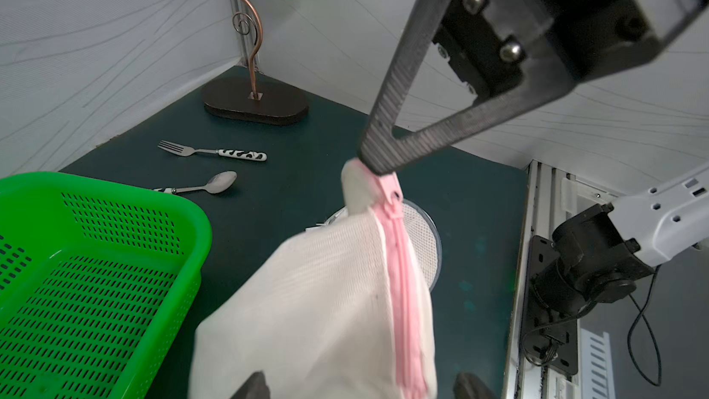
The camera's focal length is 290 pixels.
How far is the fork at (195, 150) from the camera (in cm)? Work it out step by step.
Real size ≈ 18.9 cm
Opposite edges: (157, 146), (266, 159)
Apparent size = √((266 - 157)² + (159 - 146)²) = 110 px
Distance = focal length · real size / apparent size = 290 · 18.9 / 110 = 49.8 cm
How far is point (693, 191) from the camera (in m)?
0.264
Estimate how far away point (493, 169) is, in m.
0.586
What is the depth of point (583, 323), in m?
0.406
